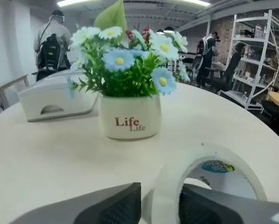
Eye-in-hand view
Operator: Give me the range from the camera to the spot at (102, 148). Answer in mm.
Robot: ~194 millimetres
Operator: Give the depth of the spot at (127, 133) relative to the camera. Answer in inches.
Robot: ~7.7 inches
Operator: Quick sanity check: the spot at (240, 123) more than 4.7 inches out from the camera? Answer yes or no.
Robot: yes
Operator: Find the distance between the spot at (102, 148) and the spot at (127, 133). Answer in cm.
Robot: ~5.0 centimetres
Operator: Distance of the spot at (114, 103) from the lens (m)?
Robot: ~0.179 metres
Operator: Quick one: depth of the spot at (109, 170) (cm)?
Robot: ~15.5 centimetres
